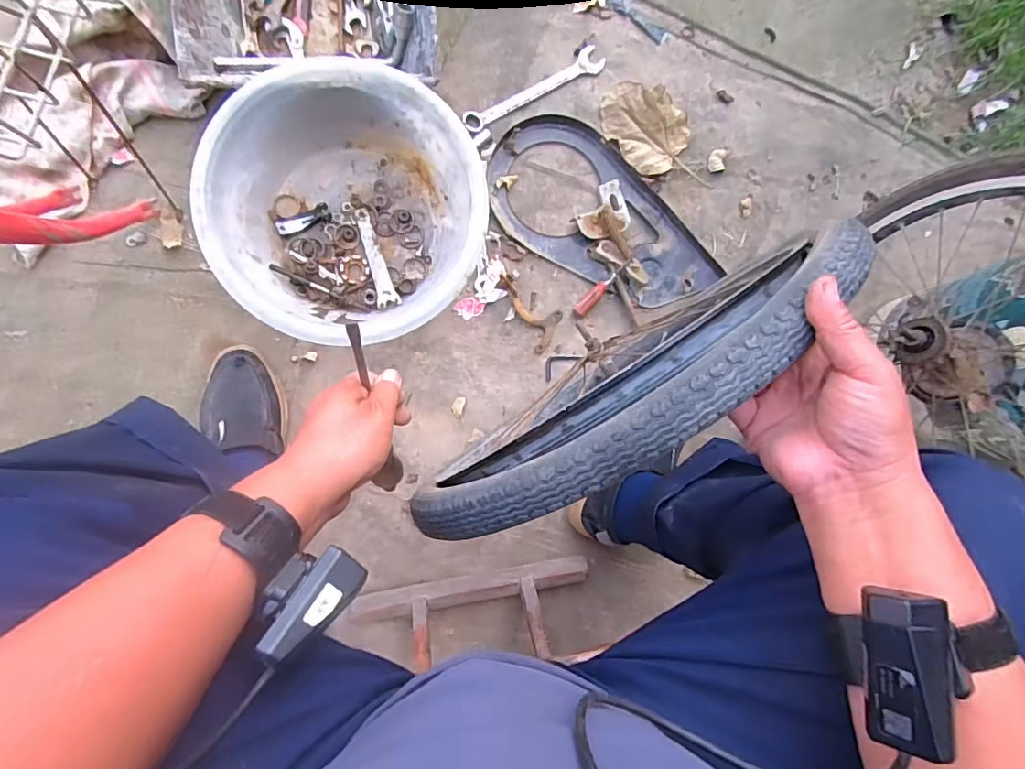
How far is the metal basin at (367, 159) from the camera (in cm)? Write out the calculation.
Edges: (188, 200), (488, 200)
Actual size across the view ~ 39.0 cm
Size in the image = 488 - 188 = 300 px
Focal length ~ 520 px
Distance from the camera = focal length * actual size / size in the image = 520 * 39.0 / 300 = 67.6 cm
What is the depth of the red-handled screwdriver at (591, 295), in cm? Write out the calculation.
Edges: (615, 273), (574, 316)
Actual size across the view ~ 8.7 cm
Size in the image = sqrt((615 - 574)**2 + (316 - 273)**2) = 59 px
Distance from the camera = focal length * actual size / size in the image = 520 * 8.7 / 59 = 76.7 cm
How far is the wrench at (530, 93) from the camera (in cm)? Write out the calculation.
Edges: (469, 132), (603, 58)
Actual size across the view ~ 23.1 cm
Size in the image = sqrt((603 - 469)**2 + (132 - 58)**2) = 153 px
Distance from the camera = focal length * actual size / size in the image = 520 * 23.1 / 153 = 78.5 cm
